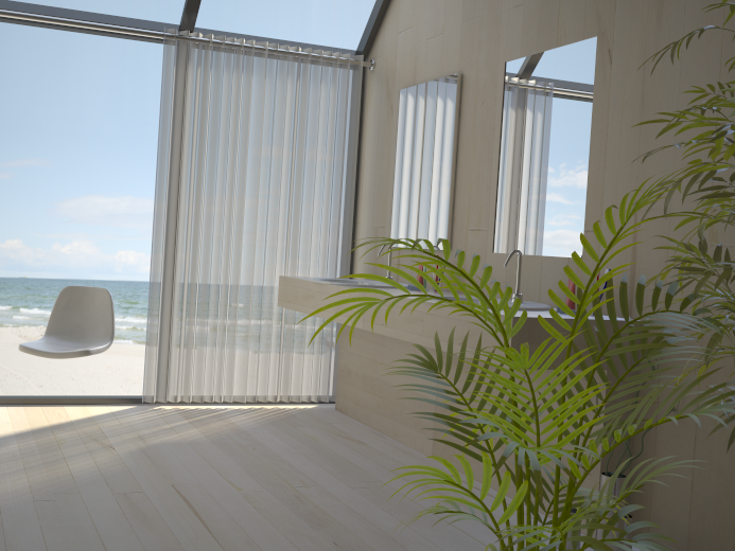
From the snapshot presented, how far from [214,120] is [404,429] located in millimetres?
2011

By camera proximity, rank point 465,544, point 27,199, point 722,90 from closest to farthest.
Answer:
point 722,90
point 465,544
point 27,199

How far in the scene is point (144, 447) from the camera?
166 inches

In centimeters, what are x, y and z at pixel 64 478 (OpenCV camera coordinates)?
(-118, 79, 361)

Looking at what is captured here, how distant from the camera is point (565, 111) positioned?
3.84 metres

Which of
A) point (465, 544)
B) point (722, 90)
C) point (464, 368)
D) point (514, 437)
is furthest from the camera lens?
point (464, 368)

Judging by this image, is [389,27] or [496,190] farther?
[389,27]

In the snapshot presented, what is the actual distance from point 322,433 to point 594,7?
2440 millimetres

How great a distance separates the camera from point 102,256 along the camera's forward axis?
49.1 ft

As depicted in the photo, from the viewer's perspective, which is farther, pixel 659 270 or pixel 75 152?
pixel 75 152

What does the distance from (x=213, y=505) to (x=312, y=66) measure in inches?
116

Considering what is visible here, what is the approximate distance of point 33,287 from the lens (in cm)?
1466

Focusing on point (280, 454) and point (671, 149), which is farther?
point (280, 454)

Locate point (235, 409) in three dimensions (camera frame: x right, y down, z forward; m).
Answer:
(-0.75, 0.76, 5.32)

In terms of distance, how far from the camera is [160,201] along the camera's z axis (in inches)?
202

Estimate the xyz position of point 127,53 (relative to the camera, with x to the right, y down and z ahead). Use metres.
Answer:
(-3.87, -3.59, 14.91)

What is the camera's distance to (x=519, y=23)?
13.7ft

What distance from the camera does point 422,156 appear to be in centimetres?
491

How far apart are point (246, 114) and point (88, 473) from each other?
236cm

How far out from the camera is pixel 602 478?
10.1 feet

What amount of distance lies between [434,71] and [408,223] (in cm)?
80

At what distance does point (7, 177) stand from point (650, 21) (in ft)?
42.4

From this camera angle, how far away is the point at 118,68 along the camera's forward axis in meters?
14.9
